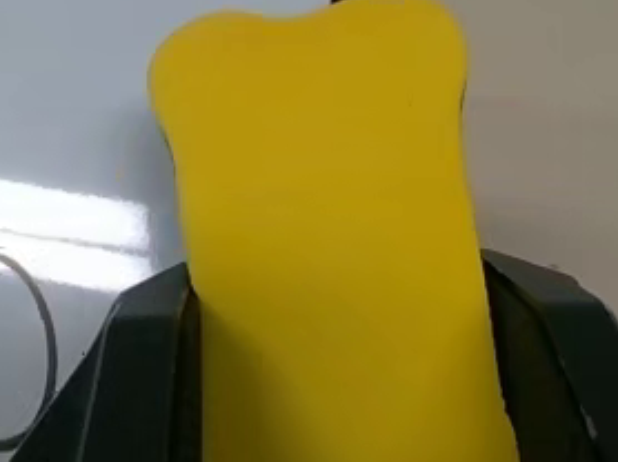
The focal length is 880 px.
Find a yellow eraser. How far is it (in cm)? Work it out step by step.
Position in the image: (359, 436)
Endpoints: (204, 327), (486, 295)
Span in pixels = sqrt((486 - 204)^2 + (327 - 295)^2) = 284 px
Physical span ≈ 2.8 cm
Distance = focal length * physical span / span in pixels = 880 * 2.8 / 284 = 8.7 cm
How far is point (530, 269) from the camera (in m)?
0.091
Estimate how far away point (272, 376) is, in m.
0.086
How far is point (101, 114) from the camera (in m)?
0.141
